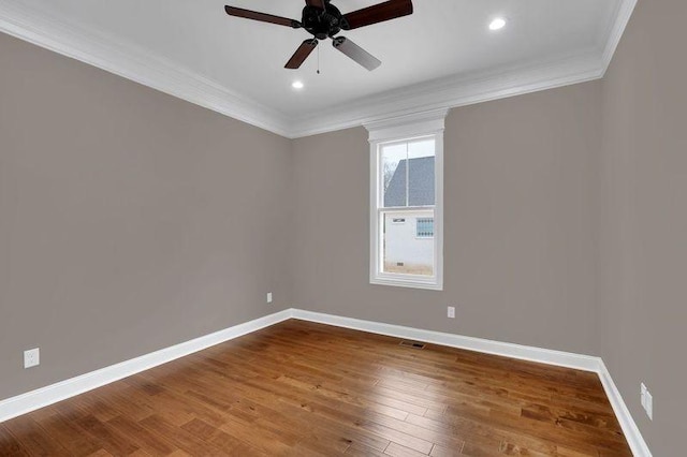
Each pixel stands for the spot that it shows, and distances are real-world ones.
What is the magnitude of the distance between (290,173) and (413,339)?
2.93 m

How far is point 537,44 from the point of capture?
282 cm

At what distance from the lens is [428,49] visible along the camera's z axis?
9.58ft

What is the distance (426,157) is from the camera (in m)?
3.86

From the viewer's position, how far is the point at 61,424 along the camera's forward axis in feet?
7.08

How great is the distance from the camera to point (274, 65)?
3.21 meters

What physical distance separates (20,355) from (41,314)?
29 cm

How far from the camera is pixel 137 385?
2.69 metres

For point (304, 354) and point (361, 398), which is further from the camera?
point (304, 354)

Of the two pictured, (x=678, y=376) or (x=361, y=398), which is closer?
(x=678, y=376)

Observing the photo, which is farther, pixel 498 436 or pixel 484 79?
pixel 484 79

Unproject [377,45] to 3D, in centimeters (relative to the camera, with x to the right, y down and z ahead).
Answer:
(31, -167, 287)

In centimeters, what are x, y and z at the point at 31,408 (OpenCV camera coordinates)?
(-228, 132, 231)

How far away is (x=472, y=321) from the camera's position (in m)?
3.47

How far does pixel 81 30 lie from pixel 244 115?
174 cm

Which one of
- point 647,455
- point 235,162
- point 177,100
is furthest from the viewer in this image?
point 235,162

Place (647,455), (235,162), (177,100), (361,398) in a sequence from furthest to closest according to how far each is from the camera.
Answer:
(235,162)
(177,100)
(361,398)
(647,455)

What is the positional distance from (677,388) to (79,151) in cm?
407

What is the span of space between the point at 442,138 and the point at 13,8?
3.81m

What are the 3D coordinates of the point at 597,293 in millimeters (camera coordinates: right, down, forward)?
(2342, 599, 2906)

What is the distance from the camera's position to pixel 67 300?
2.51 m

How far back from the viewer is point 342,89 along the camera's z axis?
377cm

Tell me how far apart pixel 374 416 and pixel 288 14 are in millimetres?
3072
